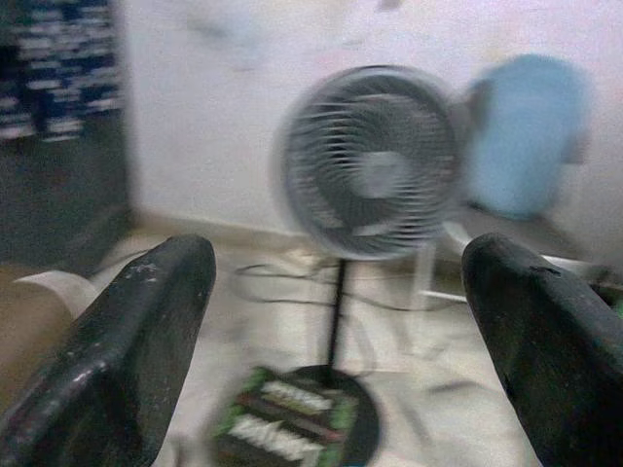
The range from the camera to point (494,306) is 0.084 m.
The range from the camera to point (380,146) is 0.497 m.
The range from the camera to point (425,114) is 0.490 m.
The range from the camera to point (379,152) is 0.498 m.
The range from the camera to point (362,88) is 0.472 m.
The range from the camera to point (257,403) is 0.780 m.
